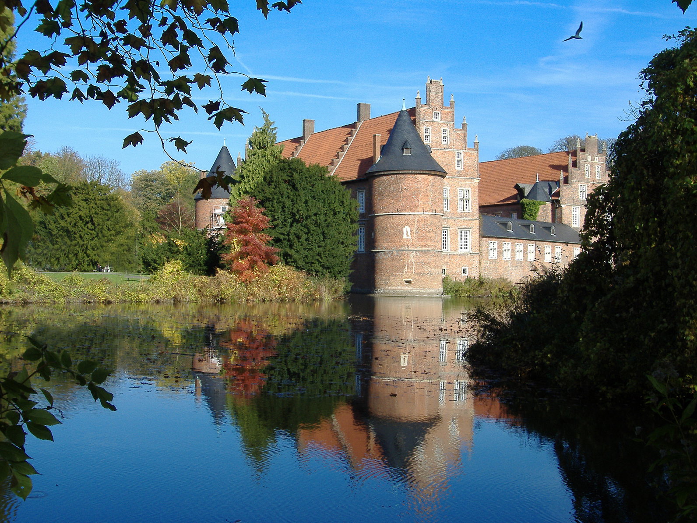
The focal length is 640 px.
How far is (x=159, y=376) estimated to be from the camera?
9.92 metres

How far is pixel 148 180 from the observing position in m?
79.7

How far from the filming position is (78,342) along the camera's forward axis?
12.7m

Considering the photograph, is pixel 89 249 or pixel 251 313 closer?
pixel 251 313

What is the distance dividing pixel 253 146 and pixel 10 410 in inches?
1316

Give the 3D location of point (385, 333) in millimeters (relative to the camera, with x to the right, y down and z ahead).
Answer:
(1011, 1945, 17234)

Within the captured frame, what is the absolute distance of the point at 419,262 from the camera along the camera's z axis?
130 feet

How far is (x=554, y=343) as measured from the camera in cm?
998

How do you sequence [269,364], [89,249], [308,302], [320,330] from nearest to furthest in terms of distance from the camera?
[269,364] < [320,330] < [308,302] < [89,249]

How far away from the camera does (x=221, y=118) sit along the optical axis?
4.95 meters

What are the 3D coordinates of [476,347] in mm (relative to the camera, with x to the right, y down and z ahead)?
(2599, 1740, 12906)

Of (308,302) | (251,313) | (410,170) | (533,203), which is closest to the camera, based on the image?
(251,313)

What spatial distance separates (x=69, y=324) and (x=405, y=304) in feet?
59.4

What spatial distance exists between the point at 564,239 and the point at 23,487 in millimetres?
53879

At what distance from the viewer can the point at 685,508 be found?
2.65 m

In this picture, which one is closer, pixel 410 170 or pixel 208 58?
pixel 208 58

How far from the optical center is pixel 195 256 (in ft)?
116

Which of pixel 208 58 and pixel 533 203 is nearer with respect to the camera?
pixel 208 58

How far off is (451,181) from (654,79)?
118 feet

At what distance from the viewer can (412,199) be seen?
129 feet

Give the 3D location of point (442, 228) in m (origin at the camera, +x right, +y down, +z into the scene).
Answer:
(6.15, -2.17, 41.81)

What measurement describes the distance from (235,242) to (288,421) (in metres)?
24.0

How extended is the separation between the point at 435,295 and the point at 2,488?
1396 inches
